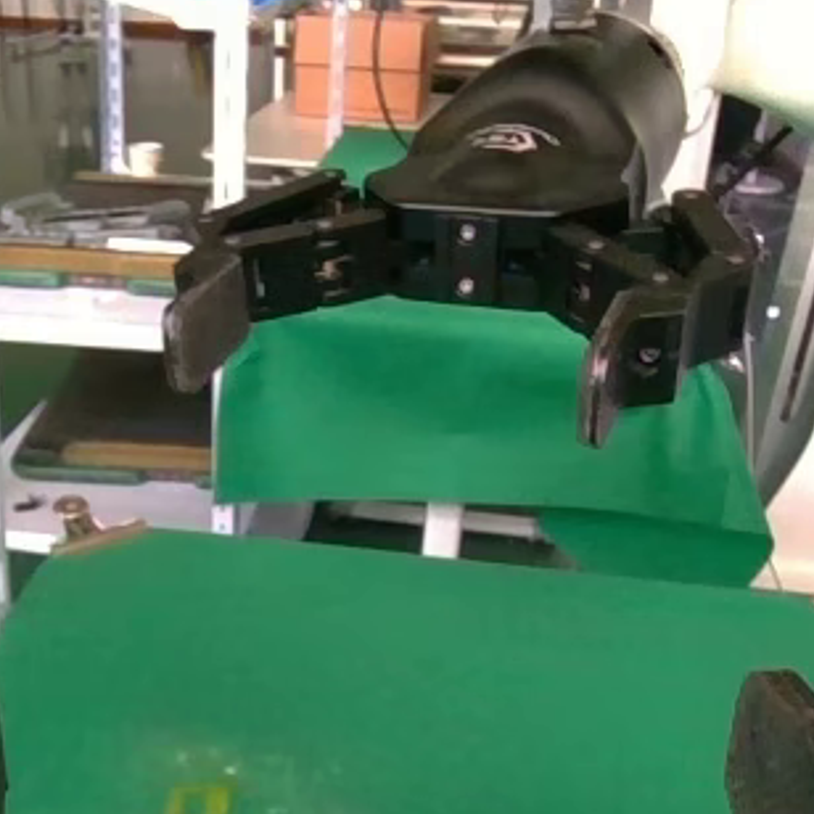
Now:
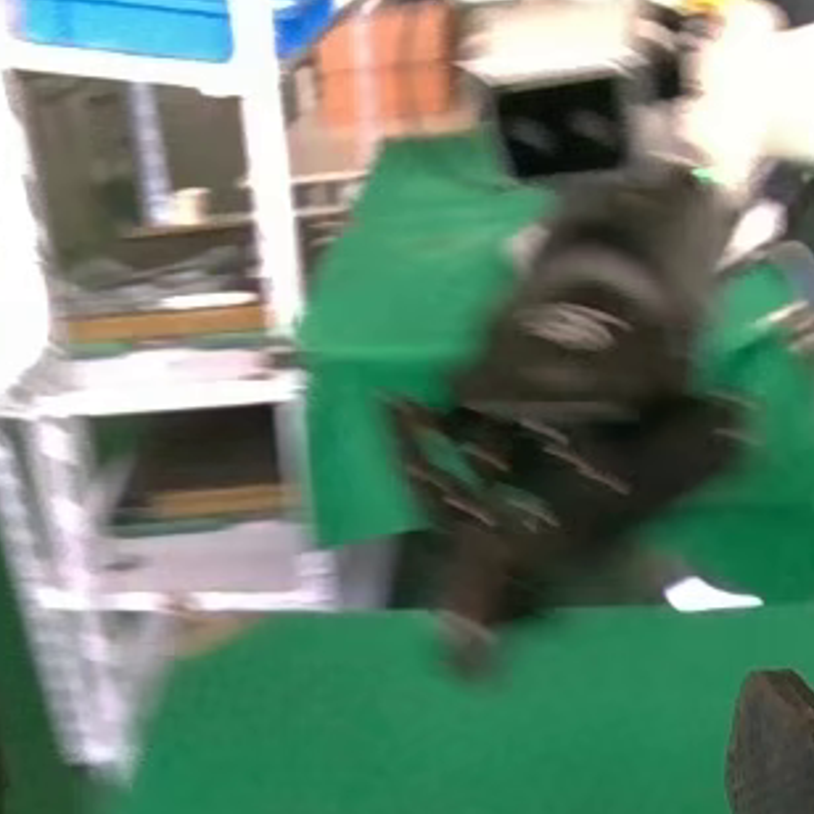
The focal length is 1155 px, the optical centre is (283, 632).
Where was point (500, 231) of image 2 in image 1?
hidden
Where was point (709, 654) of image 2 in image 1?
[591, 618]
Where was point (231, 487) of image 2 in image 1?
[150, 444]
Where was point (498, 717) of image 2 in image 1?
[373, 650]
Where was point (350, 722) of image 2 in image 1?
[223, 637]
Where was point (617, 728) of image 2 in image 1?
[490, 674]
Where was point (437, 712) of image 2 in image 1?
[313, 638]
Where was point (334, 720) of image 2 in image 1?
[207, 633]
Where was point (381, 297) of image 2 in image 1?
hidden
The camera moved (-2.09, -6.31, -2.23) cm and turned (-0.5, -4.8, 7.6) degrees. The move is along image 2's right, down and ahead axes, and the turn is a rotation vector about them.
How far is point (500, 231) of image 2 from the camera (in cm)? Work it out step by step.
Match in image 1: hidden, so can't triangulate
Depth ≈ 167.0 cm
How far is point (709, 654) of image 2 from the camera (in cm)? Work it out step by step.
Match in image 1: (591, 618)
Lens distortion: small
With the camera's turn undone = (591, 618) rotated by (0.5, 4.8, -7.6) degrees = (692, 559)
Disparity in y = 559 - 654 = -95 px
Pixels from centre = 559 - 632 = -73 px
Depth = (focal length × move down - pixels from centre × move ahead) / disparity = (1155 × (-6.31) - (-73) × (-2.23)) / (-95) = (-7288.05 - 162.79) / (-95) = -7450.84 / (-95) = 78.4 cm
